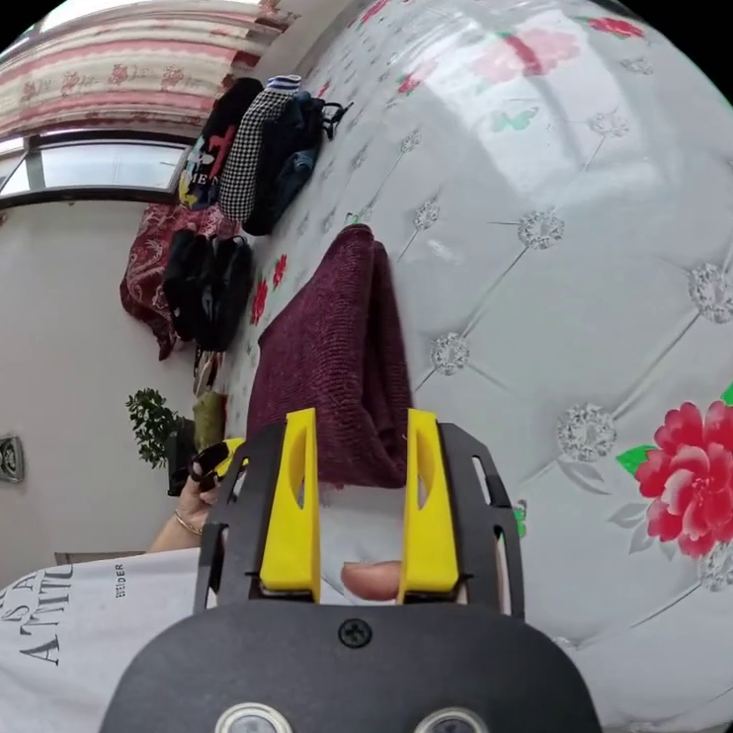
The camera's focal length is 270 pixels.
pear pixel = not visible
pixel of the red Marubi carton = can't see any red Marubi carton
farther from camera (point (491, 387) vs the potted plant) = the potted plant
